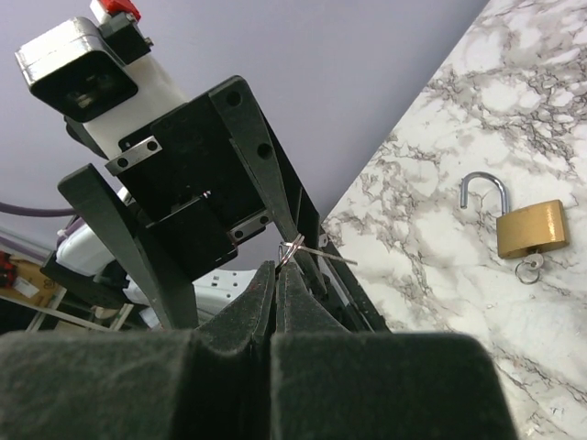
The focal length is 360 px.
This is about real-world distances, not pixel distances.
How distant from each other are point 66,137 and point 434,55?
27.90 inches

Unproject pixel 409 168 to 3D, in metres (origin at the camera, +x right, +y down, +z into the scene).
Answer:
(0.195, -0.092, 0.616)

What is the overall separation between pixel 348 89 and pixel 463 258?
0.42 m

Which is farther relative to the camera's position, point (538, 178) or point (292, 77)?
point (292, 77)

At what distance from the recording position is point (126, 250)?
0.18 meters

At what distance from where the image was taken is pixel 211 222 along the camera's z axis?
211 mm

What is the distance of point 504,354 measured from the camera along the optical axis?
354 mm

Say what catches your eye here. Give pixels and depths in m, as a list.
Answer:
- brass padlock (530, 227): 0.372 m

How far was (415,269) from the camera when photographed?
0.50 metres

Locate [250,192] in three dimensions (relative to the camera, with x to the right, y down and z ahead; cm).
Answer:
(-2.6, -1.7, 20.6)

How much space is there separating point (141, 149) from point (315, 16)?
56.7 cm

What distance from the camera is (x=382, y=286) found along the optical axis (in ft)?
1.76

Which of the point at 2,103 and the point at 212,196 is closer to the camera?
the point at 212,196

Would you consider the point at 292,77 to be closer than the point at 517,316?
No

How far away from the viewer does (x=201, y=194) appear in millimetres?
209

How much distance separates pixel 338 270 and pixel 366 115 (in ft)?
1.08

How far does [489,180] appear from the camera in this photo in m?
0.44

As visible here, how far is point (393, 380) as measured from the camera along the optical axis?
0.102ft
